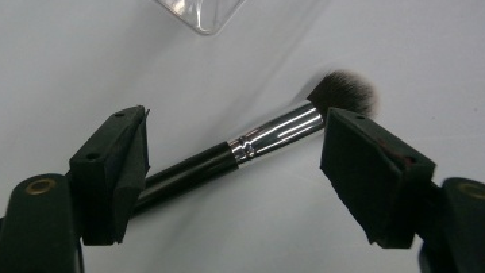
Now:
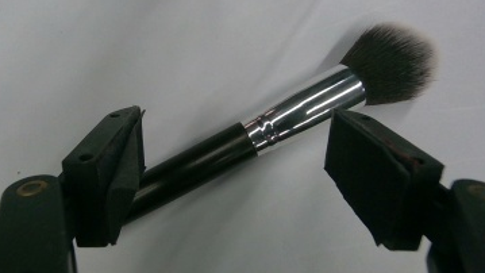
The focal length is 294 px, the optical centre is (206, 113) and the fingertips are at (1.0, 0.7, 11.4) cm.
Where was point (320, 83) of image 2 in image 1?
[289, 114]
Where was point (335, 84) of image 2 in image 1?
[301, 115]
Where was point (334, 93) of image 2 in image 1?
[299, 122]
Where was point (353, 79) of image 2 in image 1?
[314, 111]
